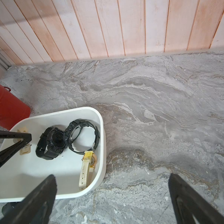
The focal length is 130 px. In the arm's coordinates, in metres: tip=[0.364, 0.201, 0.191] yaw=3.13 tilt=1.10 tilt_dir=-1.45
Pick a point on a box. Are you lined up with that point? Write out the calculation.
Box: pixel (102, 155)
Where the gripper would land if it went straight down: (138, 197)
Gap right in the picture ≈ -0.052 m
Gap up in the picture ≈ 0.056 m
Picture right, in the arm's axes = (cos(yaw), sin(yaw)) = (cos(3.13), sin(3.13)) = (-1.000, 0.012)
Picture up, in the arm's axes = (-sin(yaw), cos(yaw)) = (-0.012, -1.000)
Move = gap right × picture right + gap up × picture up = -0.052 × (-1.000, 0.012) + 0.056 × (-0.012, -1.000) = (0.051, -0.057) m
Target = tip + move = (0.364, 0.201) + (0.051, -0.057) = (0.415, 0.144) m
Distance to move = √(0.051² + (-0.057)²) = 0.076 m
Lined up (within 0.02 m)? 0.076 ≥ 0.02, so no
